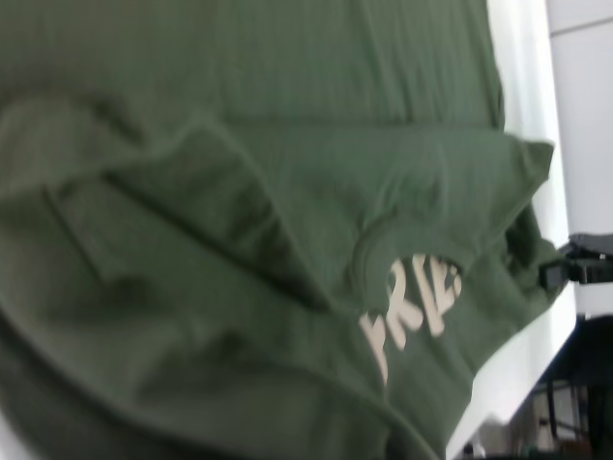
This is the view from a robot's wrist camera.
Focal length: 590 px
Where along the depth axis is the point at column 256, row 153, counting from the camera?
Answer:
Around 247 millimetres.
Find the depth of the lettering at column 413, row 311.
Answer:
Around 361 millimetres.
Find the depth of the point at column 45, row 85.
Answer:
Around 166 millimetres.
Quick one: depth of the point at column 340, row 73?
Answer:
Around 311 millimetres.
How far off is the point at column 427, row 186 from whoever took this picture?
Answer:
Around 382 millimetres.
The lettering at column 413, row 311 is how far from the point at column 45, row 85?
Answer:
Around 255 millimetres.
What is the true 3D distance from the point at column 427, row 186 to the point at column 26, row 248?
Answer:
Around 275 millimetres.
